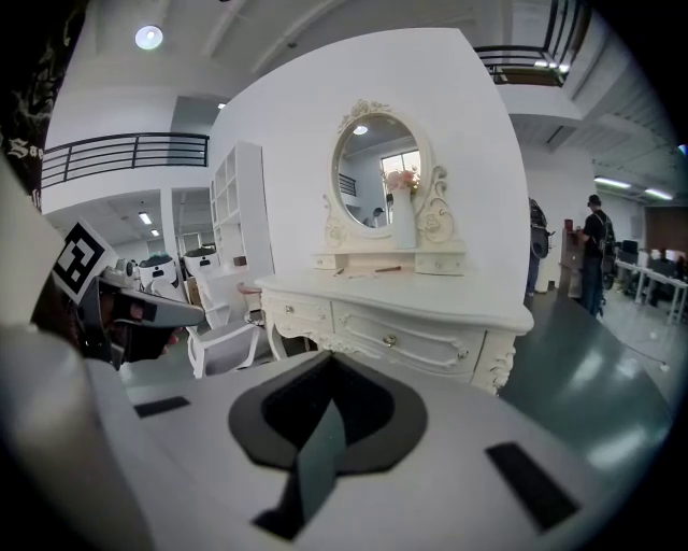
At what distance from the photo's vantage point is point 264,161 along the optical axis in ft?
3.876

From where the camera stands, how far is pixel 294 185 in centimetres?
103.2

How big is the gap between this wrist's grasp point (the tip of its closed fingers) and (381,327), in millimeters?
312

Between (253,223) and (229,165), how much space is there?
676mm

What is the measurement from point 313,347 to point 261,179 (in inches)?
59.55

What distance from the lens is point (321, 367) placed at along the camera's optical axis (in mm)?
88

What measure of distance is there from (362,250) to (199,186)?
3.567 m

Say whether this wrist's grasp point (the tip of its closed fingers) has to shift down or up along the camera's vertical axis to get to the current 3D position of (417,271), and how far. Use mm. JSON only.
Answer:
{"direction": "up", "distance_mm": 66}

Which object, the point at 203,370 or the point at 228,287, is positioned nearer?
the point at 203,370

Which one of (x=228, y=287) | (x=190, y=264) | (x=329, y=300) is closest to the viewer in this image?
(x=329, y=300)

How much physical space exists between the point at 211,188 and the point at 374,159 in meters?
2.052

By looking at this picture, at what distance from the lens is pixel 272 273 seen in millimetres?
1415

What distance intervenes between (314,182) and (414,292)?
2.887 feet

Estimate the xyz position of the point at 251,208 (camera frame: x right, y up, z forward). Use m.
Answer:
(-0.745, 0.559, 1.198)

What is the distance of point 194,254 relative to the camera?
1891 mm

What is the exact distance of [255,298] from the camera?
110.0 centimetres

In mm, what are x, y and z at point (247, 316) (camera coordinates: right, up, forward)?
(-672, -302, 1066)

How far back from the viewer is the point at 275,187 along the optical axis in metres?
1.160

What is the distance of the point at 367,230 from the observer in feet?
2.514

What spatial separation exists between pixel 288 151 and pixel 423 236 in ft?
3.599

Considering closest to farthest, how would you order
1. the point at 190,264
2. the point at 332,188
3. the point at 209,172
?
the point at 332,188
the point at 190,264
the point at 209,172

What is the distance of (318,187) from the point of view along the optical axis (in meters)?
0.906

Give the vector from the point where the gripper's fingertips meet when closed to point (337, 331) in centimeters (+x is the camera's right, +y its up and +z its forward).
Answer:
(-0.4, -13.2, 40.4)

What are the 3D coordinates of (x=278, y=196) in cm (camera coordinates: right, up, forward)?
(-48.3, 62.0, 115.8)

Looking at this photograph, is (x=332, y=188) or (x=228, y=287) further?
(x=228, y=287)

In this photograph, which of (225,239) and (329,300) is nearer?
(329,300)

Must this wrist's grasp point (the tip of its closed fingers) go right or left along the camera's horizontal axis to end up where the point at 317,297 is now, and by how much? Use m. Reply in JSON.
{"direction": "left", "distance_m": 0.067}
